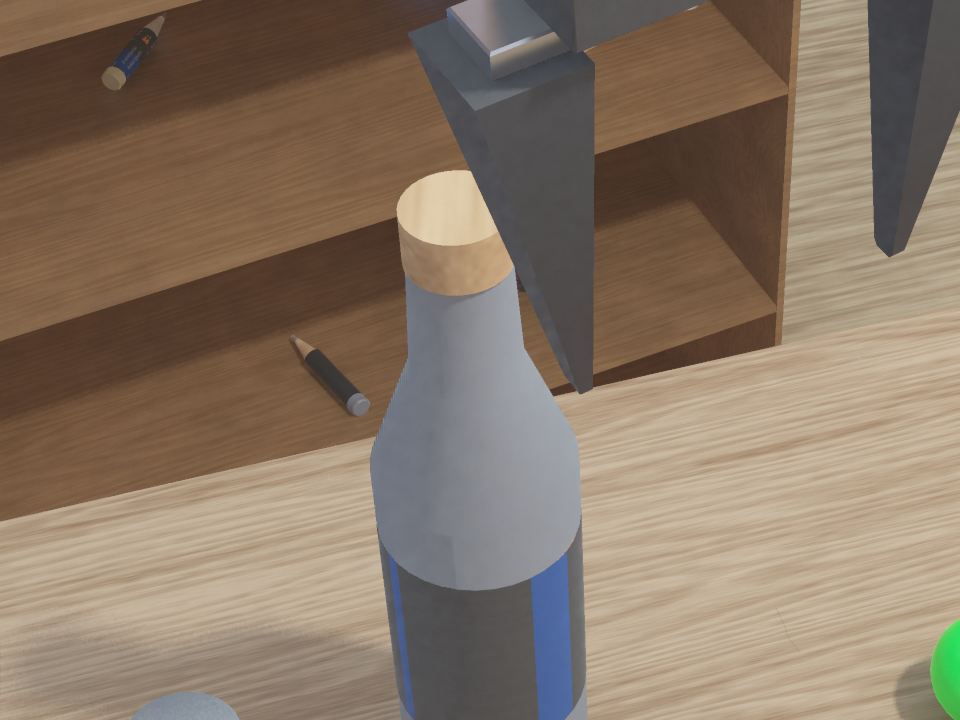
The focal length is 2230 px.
The bottle seen at <476, 485> has a depth from the camera of 23.9 inches.
The distance of the bottle seen at <476, 485> from point <492, 82> is about 10.1 inches.
The distance between the lens and point <364, 453> is 32.7 inches.
